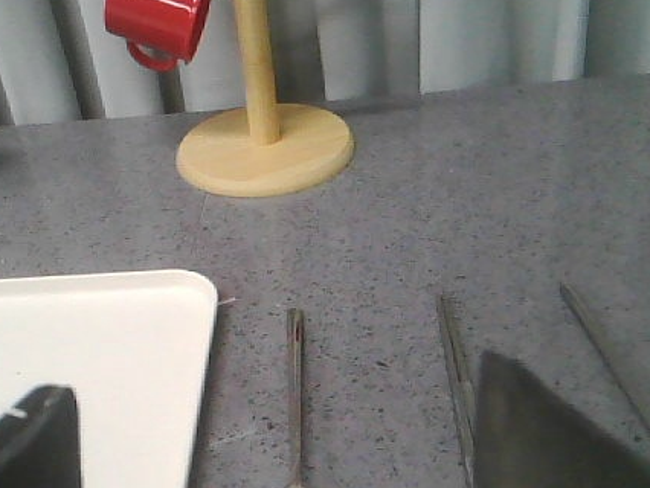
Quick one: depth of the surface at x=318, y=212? around 54.3cm
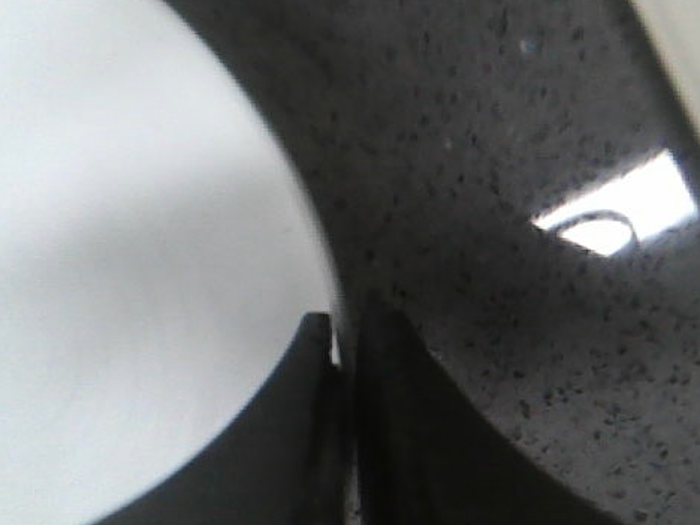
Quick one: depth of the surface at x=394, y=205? around 16.7cm
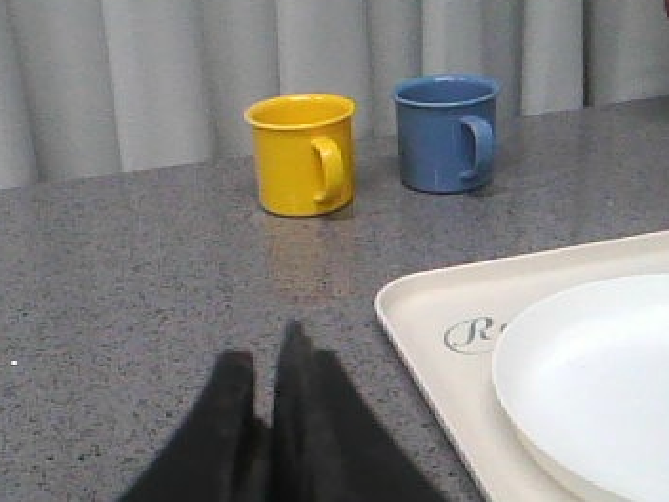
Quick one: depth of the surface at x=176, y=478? around 8.6cm
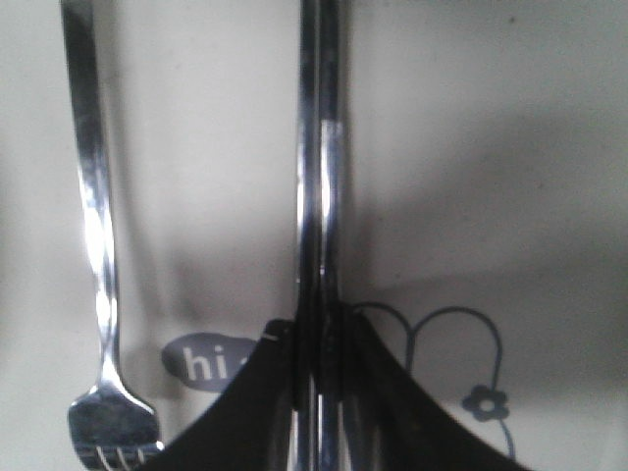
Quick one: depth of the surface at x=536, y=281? around 11.8cm
